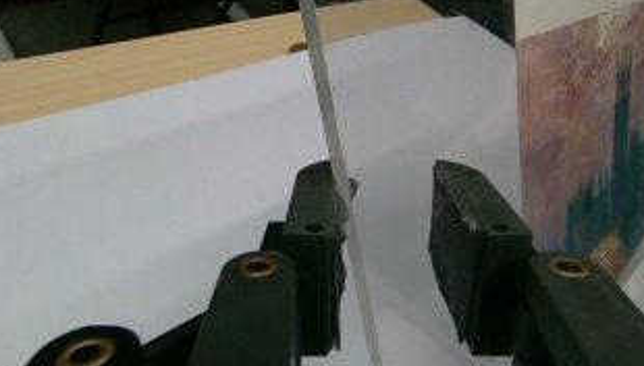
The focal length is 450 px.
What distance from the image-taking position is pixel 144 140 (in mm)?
350

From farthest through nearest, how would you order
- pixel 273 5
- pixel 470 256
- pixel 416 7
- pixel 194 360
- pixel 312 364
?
1. pixel 273 5
2. pixel 312 364
3. pixel 416 7
4. pixel 470 256
5. pixel 194 360

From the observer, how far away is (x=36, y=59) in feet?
1.374

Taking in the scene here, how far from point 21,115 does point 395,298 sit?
0.372 meters

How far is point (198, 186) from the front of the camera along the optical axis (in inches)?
13.01

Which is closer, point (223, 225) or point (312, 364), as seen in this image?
point (312, 364)

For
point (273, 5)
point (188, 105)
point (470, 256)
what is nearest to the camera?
point (470, 256)

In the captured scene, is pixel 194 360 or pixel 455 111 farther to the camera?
pixel 455 111

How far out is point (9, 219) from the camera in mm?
287

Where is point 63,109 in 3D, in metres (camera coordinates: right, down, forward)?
(-0.208, -0.059, 0.383)

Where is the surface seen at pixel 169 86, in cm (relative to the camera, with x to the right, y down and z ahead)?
(-13.9, -8.8, 42.9)

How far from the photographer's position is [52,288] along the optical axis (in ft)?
0.861

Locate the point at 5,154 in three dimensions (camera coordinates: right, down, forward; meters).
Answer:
(-0.211, -0.018, 0.318)

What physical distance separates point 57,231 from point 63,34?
140.1 cm

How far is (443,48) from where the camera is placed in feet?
0.342

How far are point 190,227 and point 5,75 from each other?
0.231 metres

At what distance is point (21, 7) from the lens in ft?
4.916

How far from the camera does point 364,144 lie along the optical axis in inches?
3.75

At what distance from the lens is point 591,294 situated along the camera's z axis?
63 millimetres

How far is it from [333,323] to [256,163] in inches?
11.04

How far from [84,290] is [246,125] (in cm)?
17.5

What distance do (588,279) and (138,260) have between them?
0.877ft

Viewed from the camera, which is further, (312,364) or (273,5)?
(273,5)
